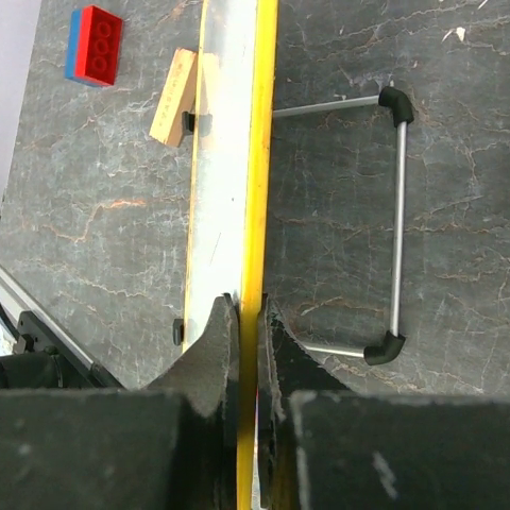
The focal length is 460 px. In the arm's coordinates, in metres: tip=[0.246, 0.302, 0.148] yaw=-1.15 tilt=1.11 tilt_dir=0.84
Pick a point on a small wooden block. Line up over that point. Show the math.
Small wooden block: pixel (177, 95)
Spot straight below the gripper: (409, 299)
Error right in the picture ≈ -0.175 m
Error up in the picture ≈ 0.157 m
Picture right, in the arm's axes = (cos(yaw), sin(yaw)) = (cos(-1.15), sin(-1.15)) = (0.408, -0.913)
Picture up, in the arm's axes = (-sin(yaw), cos(yaw)) = (0.913, 0.408)
Move = error right × picture right + error up × picture up = -0.175 × (0.408, -0.913) + 0.157 × (0.913, 0.408) = (0.072, 0.224) m
New position = tip + move = (0.246, 0.302) + (0.072, 0.224) = (0.318, 0.526) m
Distance to move = √(0.072² + 0.224²) = 0.235 m
Already lined up (within 0.02 m)? 0.235 ≥ 0.02, so no
